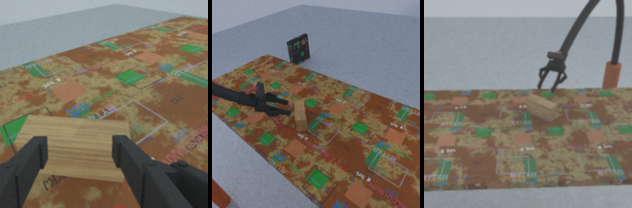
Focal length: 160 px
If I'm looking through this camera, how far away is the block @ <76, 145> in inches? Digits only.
6.5
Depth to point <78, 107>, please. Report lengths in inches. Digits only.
12.3
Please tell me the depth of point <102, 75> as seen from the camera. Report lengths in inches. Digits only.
16.3
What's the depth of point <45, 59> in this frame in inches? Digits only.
19.0
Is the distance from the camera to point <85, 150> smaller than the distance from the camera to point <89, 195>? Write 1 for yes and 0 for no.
1
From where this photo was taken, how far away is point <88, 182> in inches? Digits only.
7.9
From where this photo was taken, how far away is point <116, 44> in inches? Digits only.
23.0
